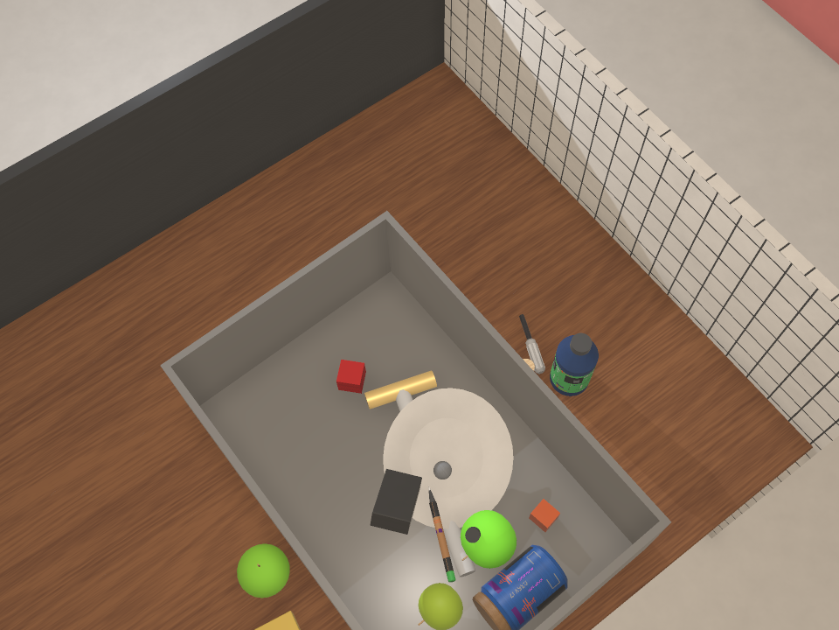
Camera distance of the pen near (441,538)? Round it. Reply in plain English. The camera's distance to the pen near (441,538) comes out to 1.3 m.
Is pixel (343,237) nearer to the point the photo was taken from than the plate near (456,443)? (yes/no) no
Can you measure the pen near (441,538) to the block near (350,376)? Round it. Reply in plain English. The distance of the pen near (441,538) from the block near (350,376) is about 0.3 m.
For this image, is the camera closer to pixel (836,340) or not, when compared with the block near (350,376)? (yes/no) yes
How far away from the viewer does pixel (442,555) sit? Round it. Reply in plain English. Along the camera's viewing axis, pixel (442,555) is 1.3 m out.
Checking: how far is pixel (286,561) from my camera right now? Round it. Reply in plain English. In camera coordinates, pixel (286,561) has a depth of 1.3 m.
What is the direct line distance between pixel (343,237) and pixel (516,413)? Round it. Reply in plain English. Pixel (516,413) lies at a distance from pixel (343,237) of about 0.4 m.
